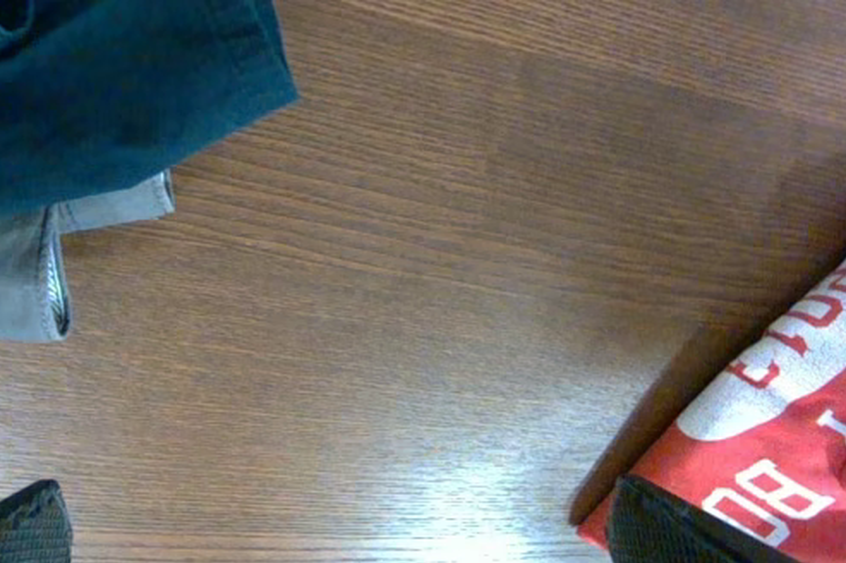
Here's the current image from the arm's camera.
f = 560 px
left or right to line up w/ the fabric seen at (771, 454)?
Right, as far as I can tell.
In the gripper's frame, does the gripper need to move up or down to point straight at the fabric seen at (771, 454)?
It's down in the gripper's frame.
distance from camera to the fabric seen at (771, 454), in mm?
It's 273 millimetres away.
